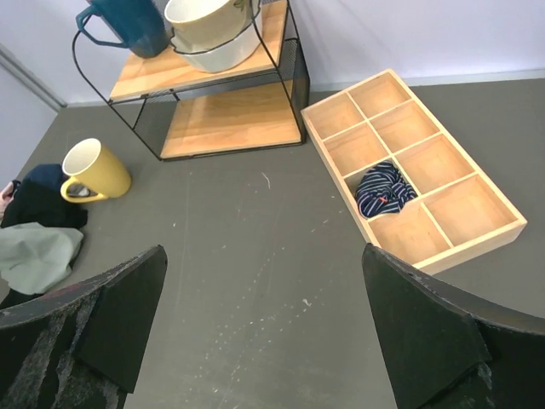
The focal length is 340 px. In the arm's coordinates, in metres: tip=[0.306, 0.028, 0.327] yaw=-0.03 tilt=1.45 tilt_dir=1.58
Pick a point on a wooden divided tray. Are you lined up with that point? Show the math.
Wooden divided tray: at (461, 217)
Going straight down, the gripper lands at: (344, 356)
Gap right in the picture ≈ 0.170 m
Gap up in the picture ≈ 0.156 m
Picture right, in the arm's axes = (cos(yaw), sin(yaw)) = (cos(-0.03), sin(-0.03)) = (1.000, -0.030)
Picture up, in the arm's axes = (-sin(yaw), cos(yaw)) = (0.030, 1.000)
Move = gap right × picture right + gap up × picture up = 0.170 × (1.000, -0.030) + 0.156 × (0.030, 1.000) = (0.175, 0.151) m
Goal = tip + move = (0.306, 0.028) + (0.175, 0.151) = (0.481, 0.179) m
Length of the move = √(0.175² + 0.151²) = 0.231 m
Lined up (within 0.02 m)? 0.231 ≥ 0.02, so no
